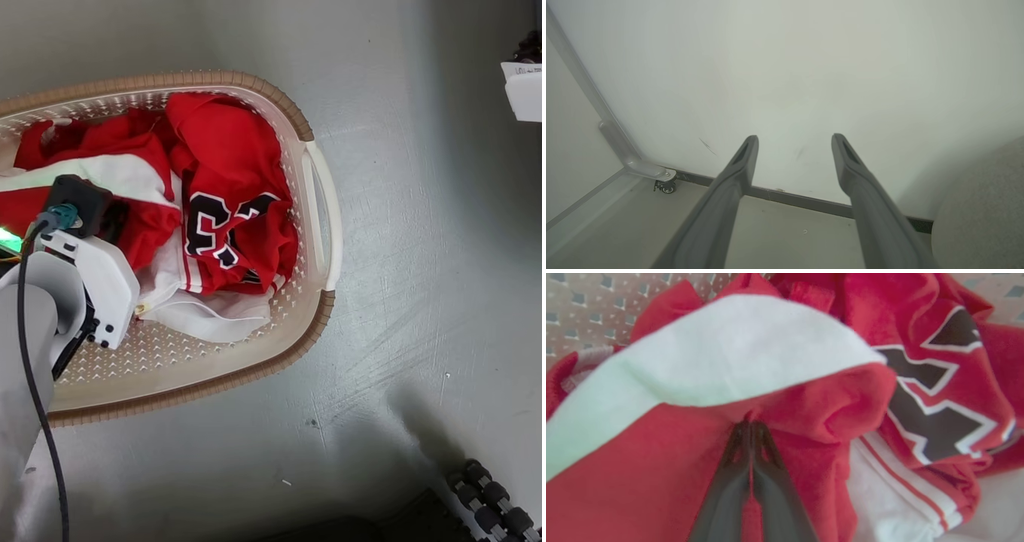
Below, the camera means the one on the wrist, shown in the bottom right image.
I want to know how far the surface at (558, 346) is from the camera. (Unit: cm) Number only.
9.8

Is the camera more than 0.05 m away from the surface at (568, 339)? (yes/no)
Yes.

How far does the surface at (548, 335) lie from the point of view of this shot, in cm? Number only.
8.9

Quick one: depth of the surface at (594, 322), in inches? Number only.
4.0

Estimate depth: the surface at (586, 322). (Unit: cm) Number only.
9.9

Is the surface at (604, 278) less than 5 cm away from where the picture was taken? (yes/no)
No.

